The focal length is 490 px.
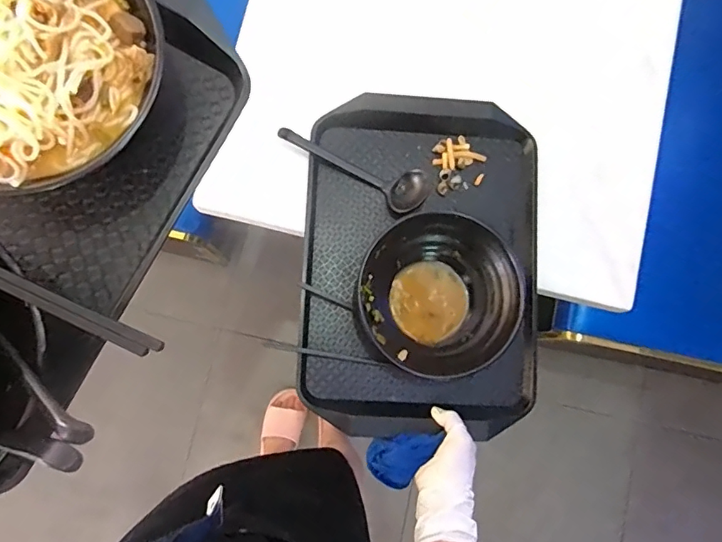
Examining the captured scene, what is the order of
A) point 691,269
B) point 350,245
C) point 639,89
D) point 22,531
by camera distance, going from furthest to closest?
point 691,269 → point 22,531 → point 639,89 → point 350,245

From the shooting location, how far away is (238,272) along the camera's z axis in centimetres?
132.5

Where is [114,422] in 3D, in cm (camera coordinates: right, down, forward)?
(-63.7, 39.0, 124.1)

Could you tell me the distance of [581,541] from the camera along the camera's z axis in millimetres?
1354

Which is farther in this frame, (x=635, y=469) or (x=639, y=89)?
(x=635, y=469)

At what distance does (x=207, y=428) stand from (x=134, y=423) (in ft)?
0.626

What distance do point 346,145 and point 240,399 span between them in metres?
0.842

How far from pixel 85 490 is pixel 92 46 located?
1197 mm

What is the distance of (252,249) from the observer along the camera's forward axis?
132.2cm

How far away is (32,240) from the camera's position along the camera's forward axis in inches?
14.71

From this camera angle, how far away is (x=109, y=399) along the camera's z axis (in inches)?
49.36

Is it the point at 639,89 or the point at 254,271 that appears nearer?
the point at 639,89

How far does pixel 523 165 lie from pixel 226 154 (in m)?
0.398

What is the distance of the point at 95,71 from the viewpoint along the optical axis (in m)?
0.335

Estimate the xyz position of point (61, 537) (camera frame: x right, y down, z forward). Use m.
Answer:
(-0.707, 0.631, 1.127)

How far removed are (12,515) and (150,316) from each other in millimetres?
548

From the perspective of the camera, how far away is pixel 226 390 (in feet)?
4.181

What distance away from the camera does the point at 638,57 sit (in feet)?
2.319

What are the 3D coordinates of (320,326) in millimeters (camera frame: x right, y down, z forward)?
(-52, 70, 618)

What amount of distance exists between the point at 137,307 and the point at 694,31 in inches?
65.59

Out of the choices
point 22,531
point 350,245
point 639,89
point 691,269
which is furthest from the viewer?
point 691,269

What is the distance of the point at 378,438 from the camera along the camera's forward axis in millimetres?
591
